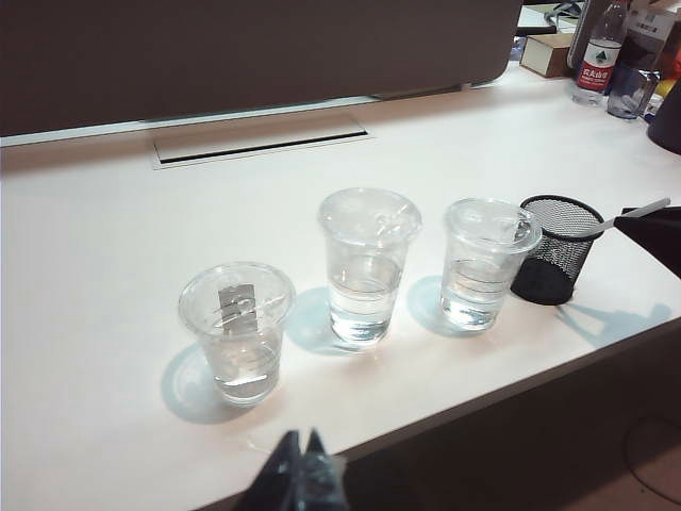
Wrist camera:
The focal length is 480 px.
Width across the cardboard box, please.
113 mm
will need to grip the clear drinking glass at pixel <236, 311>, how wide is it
81 mm
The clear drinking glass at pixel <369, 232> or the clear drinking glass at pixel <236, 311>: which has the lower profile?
The clear drinking glass at pixel <236, 311>
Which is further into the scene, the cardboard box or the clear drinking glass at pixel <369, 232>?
The cardboard box
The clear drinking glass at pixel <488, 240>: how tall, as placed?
129 mm
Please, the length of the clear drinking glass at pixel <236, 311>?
121 mm
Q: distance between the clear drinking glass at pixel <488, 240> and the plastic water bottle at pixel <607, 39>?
830 mm
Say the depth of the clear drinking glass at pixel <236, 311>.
411 mm
